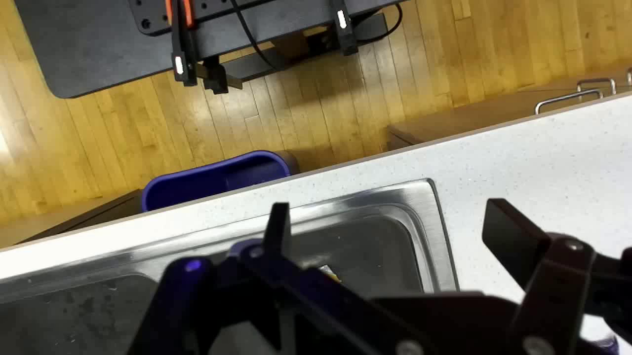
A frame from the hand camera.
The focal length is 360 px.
1. The blue bin near [217, 180] is how far from the camera? Round it.
103 centimeters
2. Quick one: the spot at pixel [402, 225] nearer the lens than the spot at pixel [26, 210]? (Y/N)
Y
3. Any idea how far the blue bin near [217, 180] is from the spot at pixel [70, 132]? Round it.
79 centimeters
4. Which would the camera see as farther away: the spot at pixel [145, 260] or the spot at pixel [576, 273]?
the spot at pixel [145, 260]
